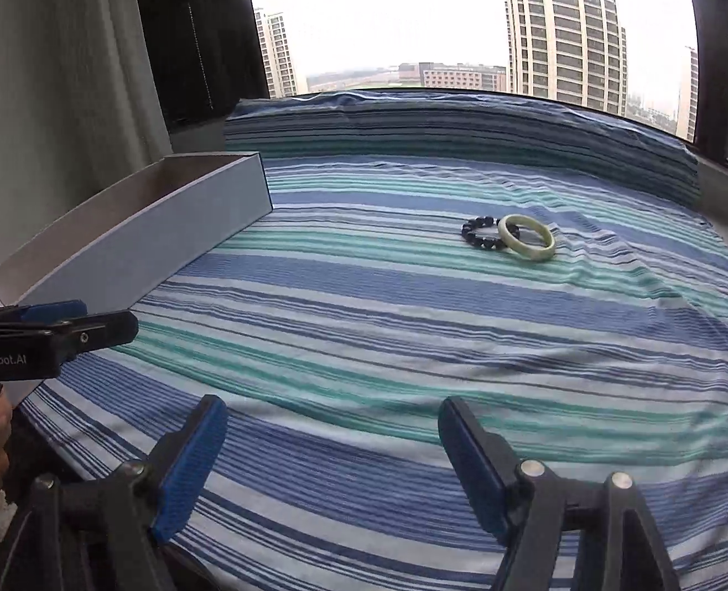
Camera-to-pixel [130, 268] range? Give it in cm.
Roughly 33.6 cm.
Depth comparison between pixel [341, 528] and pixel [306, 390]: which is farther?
Pixel [306, 390].
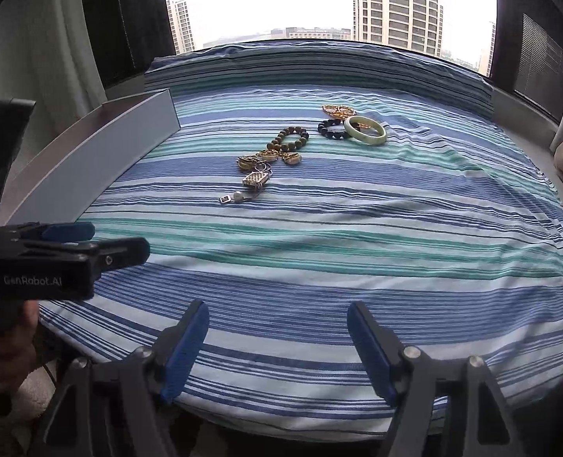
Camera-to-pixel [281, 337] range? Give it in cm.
Roughly 17.4 cm.
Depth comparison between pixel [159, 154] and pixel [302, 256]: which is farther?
Pixel [159, 154].
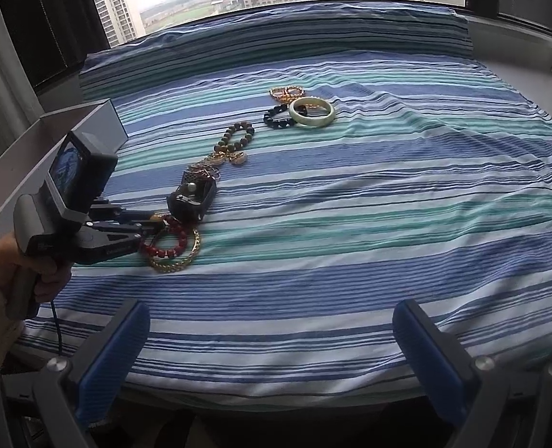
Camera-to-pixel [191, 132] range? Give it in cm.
Roughly 50.2 cm.
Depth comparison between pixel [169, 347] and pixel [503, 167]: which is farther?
Pixel [503, 167].
